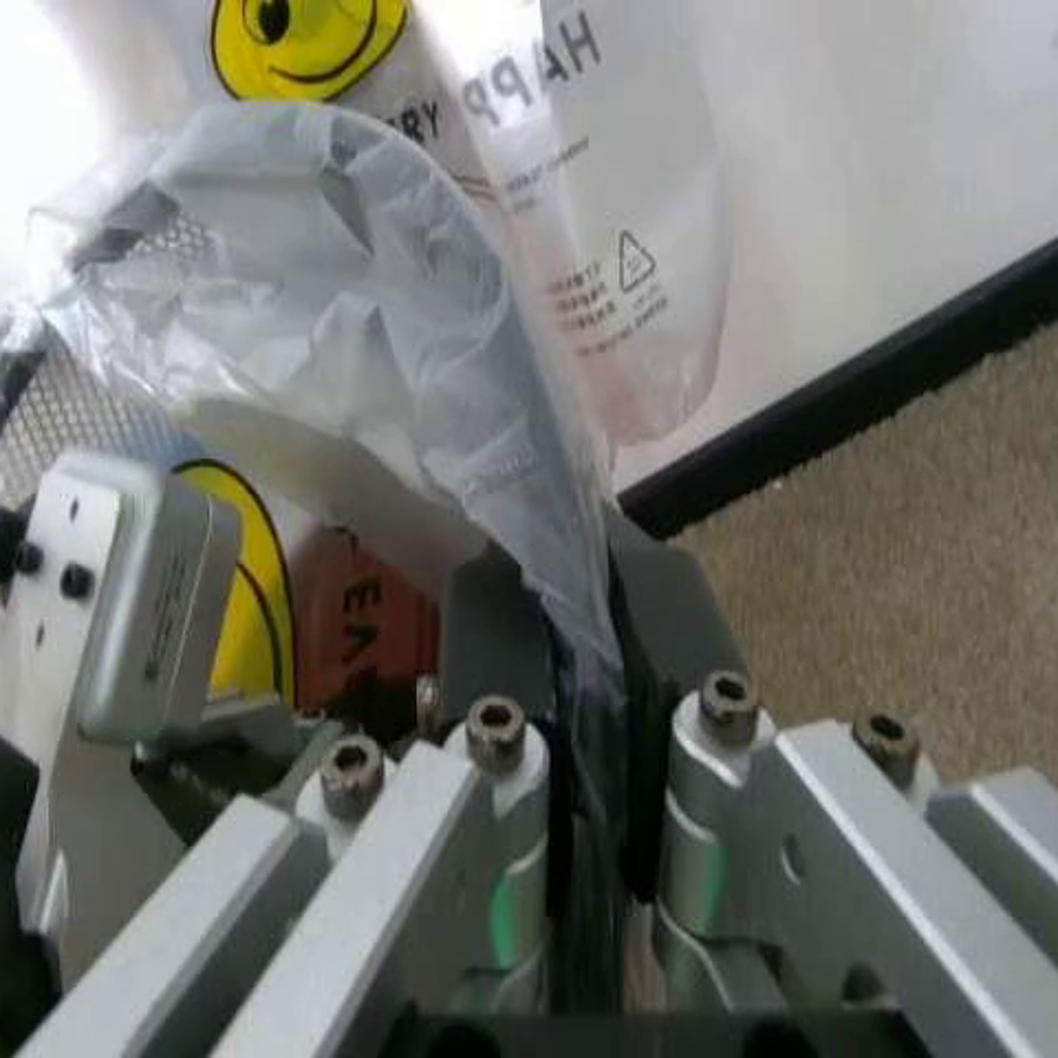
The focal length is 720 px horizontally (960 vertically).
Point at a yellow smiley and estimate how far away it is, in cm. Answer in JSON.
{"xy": [278, 49], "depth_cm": 33.6}
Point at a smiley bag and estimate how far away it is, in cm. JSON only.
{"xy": [563, 109], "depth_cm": 25.4}
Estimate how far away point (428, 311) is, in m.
0.118
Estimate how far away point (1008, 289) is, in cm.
45.4
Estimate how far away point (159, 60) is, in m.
0.337
